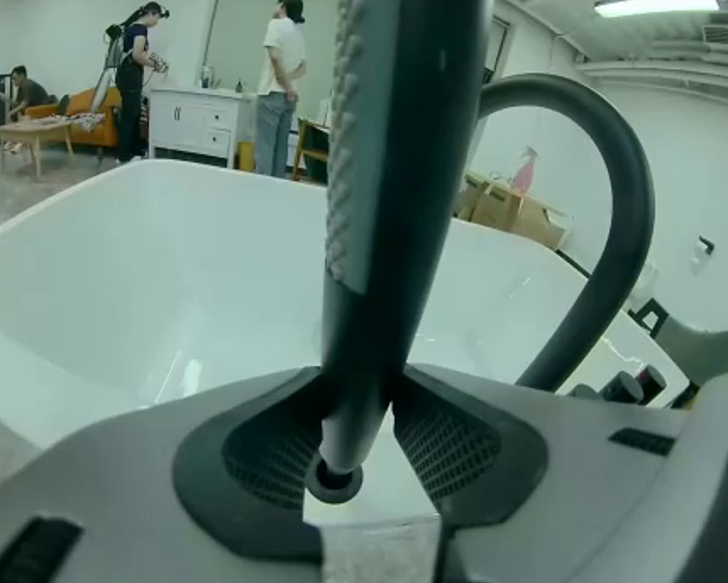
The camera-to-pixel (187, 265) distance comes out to 67.7 centimeters.
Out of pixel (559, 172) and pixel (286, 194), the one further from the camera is pixel (559, 172).
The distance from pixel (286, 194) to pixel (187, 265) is 37.8 centimeters.
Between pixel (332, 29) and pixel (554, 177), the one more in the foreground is pixel (332, 29).
